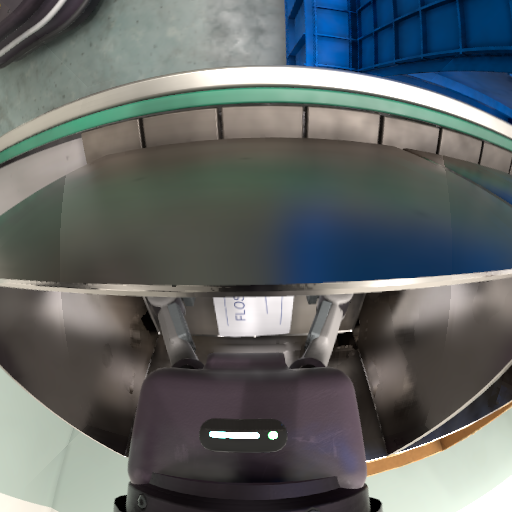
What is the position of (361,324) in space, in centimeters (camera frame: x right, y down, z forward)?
(7.3, 4.7, 15.8)

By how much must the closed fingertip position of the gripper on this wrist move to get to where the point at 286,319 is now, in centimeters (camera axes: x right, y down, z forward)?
(2.2, 4.2, 3.6)

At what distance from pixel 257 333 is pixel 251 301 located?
3.2 centimetres

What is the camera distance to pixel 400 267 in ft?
0.073

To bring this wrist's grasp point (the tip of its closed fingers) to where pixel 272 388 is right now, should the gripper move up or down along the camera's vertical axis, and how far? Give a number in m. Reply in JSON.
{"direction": "down", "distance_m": 0.032}

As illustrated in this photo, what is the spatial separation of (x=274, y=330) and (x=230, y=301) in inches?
1.53

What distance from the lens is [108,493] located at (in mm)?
885

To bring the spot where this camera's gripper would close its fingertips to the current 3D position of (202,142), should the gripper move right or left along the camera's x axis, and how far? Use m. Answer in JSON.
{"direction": "left", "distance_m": 0.020}

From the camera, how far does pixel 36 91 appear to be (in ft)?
1.443

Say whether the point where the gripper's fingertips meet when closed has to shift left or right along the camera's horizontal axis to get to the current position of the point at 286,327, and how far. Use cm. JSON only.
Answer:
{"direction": "right", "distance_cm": 2.3}

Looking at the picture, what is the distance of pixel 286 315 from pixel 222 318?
0.041 metres

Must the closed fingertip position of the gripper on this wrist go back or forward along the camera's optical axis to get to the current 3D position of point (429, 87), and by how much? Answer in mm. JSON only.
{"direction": "forward", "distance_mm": 121}

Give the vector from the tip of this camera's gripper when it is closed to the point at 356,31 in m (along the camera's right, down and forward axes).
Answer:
(0.162, -0.355, 0.139)

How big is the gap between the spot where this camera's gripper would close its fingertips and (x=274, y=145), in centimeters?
5.4

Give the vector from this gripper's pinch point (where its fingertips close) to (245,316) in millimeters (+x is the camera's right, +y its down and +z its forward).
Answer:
(-4, 39, 34)

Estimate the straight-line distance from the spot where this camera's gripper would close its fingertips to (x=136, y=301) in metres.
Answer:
0.083

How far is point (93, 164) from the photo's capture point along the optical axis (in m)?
0.085

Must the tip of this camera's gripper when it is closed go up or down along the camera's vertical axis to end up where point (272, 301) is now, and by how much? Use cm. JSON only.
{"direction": "down", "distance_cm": 2.8}

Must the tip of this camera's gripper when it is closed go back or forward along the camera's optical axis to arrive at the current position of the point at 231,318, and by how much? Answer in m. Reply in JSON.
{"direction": "forward", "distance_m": 0.035}

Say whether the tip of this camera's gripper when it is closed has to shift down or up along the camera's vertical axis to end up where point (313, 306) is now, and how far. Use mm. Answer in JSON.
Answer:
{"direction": "down", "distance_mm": 34}
